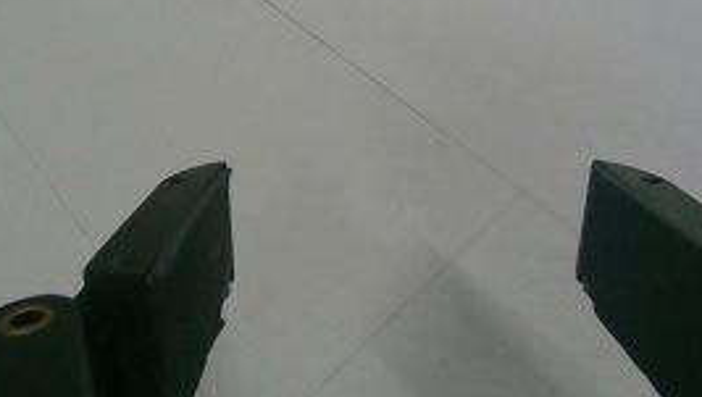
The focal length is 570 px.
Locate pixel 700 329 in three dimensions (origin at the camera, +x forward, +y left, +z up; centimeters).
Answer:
(7.0, -4.3, -1.6)

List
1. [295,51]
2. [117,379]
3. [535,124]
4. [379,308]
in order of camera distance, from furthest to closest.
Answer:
1. [295,51]
2. [535,124]
3. [379,308]
4. [117,379]

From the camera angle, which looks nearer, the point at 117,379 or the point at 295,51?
the point at 117,379

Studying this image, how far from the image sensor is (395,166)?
0.16 meters

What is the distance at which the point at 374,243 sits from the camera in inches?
5.90

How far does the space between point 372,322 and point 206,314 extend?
0.06 m

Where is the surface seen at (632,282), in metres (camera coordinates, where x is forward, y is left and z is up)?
(0.084, -0.041, -0.012)

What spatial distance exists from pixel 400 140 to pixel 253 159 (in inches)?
1.69

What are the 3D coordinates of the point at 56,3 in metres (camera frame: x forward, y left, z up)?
(0.207, 0.109, 0.072)

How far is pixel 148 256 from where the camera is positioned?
7.1 centimetres

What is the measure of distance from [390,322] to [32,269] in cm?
9.6

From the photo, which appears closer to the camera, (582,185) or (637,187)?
(637,187)

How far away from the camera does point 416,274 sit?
145 millimetres

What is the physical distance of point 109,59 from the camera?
19.1cm

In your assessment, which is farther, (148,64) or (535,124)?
(148,64)

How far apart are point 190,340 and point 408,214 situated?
0.08 meters

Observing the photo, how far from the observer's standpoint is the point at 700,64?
0.17 metres

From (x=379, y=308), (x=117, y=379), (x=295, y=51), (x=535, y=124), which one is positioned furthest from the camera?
(x=295, y=51)

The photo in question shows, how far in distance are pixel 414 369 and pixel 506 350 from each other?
2.2 cm

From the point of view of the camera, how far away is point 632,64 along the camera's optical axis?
0.17 metres

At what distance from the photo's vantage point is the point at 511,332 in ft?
0.45

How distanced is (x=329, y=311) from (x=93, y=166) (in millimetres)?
85

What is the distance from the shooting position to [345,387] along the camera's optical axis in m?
0.13
